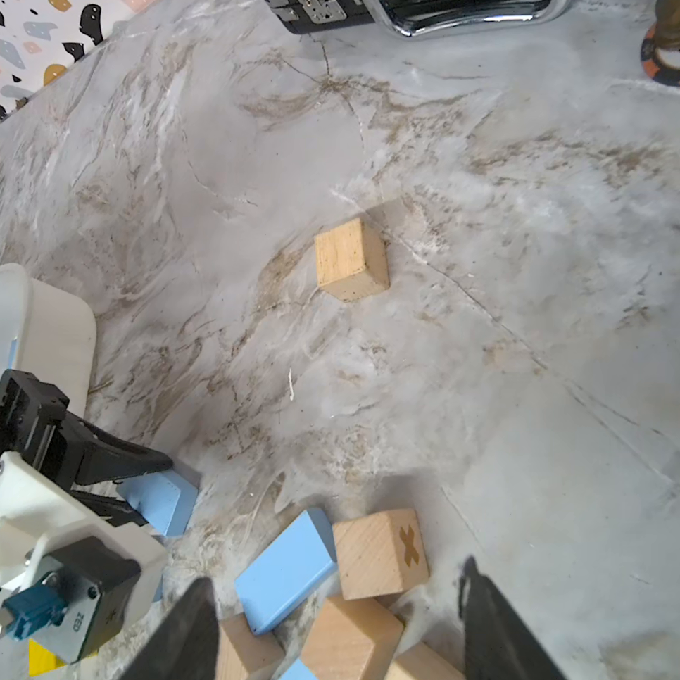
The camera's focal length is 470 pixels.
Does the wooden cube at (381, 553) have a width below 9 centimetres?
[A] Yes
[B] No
[A] Yes
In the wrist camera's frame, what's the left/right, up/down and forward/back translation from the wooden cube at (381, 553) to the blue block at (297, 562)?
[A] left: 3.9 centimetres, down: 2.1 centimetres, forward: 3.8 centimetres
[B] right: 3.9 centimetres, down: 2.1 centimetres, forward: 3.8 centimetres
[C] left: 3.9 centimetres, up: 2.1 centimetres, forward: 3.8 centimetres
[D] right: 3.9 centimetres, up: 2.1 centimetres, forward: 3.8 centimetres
[A] left: 3.9 centimetres, down: 2.1 centimetres, forward: 3.8 centimetres
